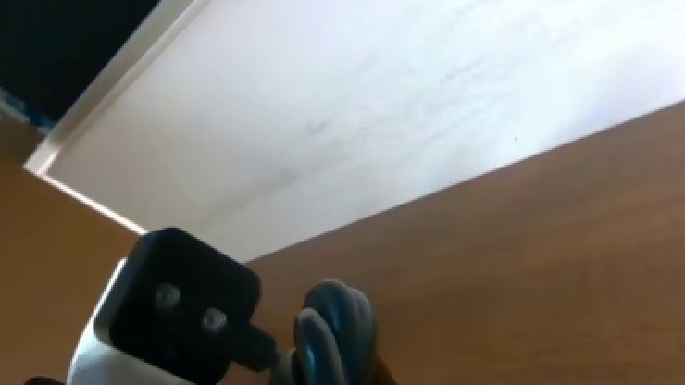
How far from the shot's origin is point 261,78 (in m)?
0.696

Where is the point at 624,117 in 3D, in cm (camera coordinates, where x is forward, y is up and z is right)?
(61.2, 7.4, 28.1)

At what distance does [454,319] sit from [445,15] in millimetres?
305

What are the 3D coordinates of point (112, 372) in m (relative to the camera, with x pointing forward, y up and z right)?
(0.184, -0.057, -0.073)

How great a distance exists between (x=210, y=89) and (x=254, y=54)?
97mm

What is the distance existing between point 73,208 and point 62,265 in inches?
4.14

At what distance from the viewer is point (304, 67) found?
0.667 m

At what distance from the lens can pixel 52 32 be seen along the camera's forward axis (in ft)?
2.943

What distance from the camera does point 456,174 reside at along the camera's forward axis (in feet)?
2.463

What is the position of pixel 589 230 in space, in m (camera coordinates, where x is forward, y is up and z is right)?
(0.573, -0.037, 0.234)

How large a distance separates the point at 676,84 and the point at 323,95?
0.354m

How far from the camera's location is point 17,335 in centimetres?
88.6

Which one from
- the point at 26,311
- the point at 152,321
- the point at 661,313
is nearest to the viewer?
the point at 152,321

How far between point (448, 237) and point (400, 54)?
0.745 feet

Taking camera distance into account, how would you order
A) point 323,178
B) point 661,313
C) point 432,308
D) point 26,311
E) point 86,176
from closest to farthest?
point 661,313 → point 432,308 → point 323,178 → point 26,311 → point 86,176

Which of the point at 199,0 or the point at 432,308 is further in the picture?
the point at 432,308

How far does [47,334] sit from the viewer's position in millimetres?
916

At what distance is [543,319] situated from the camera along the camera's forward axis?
1.818ft

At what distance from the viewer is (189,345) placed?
0.194 metres

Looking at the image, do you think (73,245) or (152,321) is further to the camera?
(73,245)

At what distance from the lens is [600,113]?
2.018ft

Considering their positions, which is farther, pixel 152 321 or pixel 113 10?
pixel 113 10

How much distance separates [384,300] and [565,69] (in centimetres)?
33.7
